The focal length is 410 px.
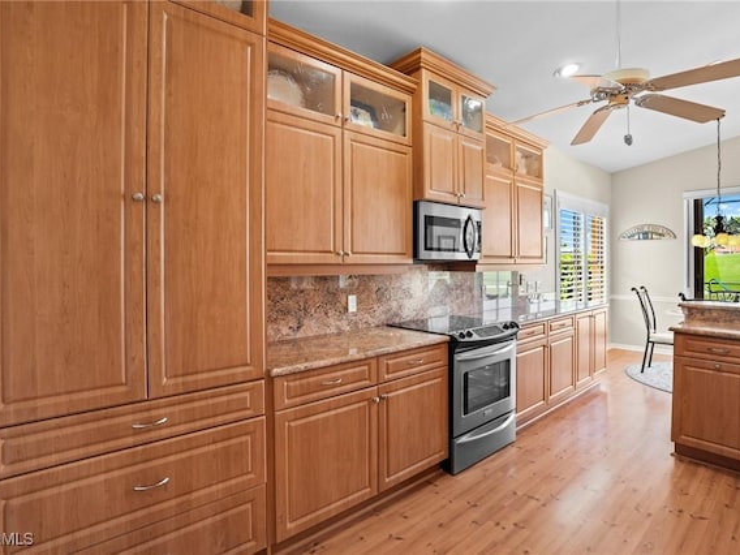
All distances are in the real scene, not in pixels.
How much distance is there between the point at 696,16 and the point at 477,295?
258cm

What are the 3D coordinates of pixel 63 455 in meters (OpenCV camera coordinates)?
(-1.02, 0.59, 1.35)

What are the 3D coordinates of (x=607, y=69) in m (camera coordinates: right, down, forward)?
(1.93, -1.69, 3.41)

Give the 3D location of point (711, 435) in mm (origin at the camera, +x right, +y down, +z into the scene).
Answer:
(2317, 1074, 2862)

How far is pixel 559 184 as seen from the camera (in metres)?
5.59

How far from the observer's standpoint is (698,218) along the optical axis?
244 inches

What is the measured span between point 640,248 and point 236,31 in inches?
272

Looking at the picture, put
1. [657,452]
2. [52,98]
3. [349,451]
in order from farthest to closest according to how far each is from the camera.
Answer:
[657,452] > [349,451] > [52,98]

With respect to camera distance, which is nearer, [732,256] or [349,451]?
[349,451]

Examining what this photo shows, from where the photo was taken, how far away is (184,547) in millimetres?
1610

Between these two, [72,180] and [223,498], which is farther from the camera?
[223,498]

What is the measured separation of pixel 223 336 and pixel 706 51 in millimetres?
4192

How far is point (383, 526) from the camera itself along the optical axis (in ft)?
7.25

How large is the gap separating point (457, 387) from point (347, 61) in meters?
2.11

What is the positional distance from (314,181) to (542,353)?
8.45 feet

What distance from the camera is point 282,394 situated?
6.19ft

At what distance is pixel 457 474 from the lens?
2.75 metres

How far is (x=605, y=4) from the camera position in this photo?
101 inches

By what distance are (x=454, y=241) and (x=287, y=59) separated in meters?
1.63

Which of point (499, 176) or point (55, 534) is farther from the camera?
point (499, 176)

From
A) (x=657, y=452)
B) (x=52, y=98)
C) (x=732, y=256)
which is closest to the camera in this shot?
(x=52, y=98)

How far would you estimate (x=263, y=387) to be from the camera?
5.98 feet

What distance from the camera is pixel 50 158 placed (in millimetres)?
1306
